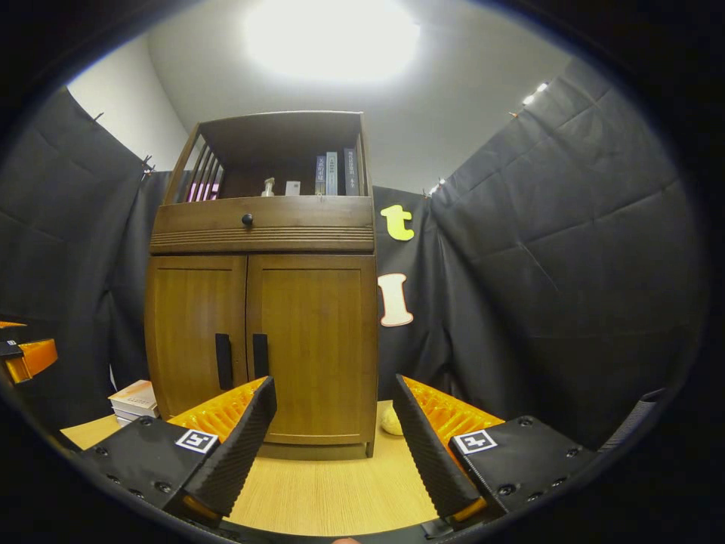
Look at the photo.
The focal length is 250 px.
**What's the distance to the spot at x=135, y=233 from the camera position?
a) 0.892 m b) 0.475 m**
a

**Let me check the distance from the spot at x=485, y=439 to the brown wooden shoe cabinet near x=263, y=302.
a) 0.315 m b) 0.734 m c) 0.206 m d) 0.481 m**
d

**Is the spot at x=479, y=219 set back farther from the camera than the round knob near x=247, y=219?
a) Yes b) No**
a

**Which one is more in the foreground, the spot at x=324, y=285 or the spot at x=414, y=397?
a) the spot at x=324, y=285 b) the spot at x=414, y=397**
b

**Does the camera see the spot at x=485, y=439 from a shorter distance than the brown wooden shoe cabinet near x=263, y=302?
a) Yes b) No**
a

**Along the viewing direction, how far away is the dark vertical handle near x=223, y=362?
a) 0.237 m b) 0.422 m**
b

